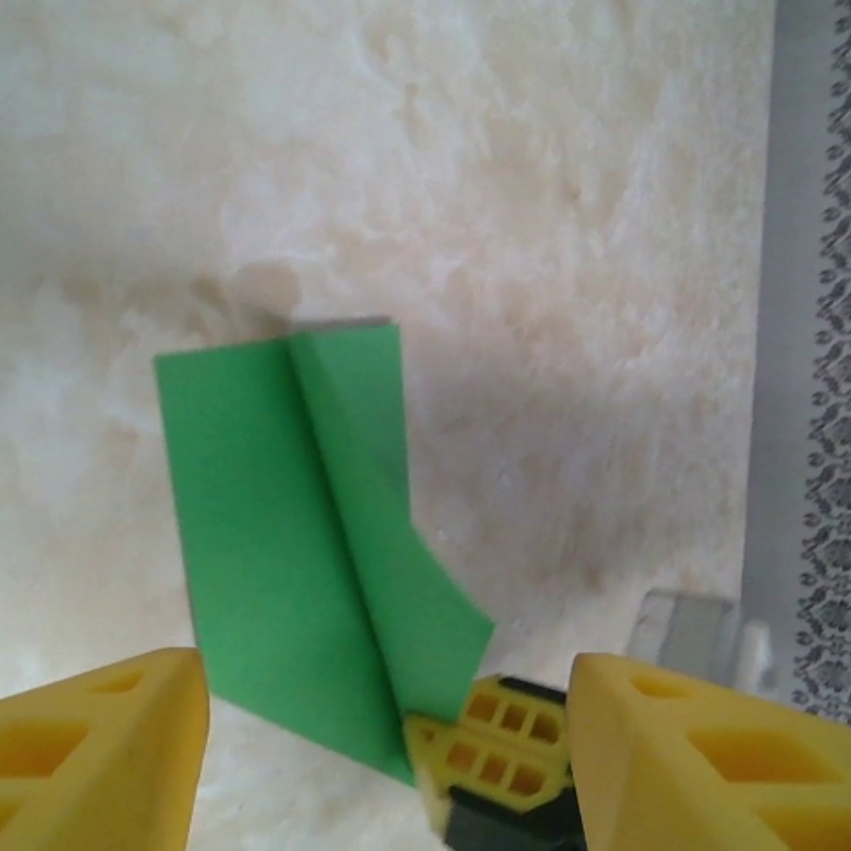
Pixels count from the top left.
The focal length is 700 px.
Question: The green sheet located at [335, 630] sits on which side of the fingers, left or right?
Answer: left

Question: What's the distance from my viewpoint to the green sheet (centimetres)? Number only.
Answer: 24.3

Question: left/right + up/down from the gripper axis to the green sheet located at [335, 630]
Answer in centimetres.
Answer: 1.8 to the left, then 9.7 down

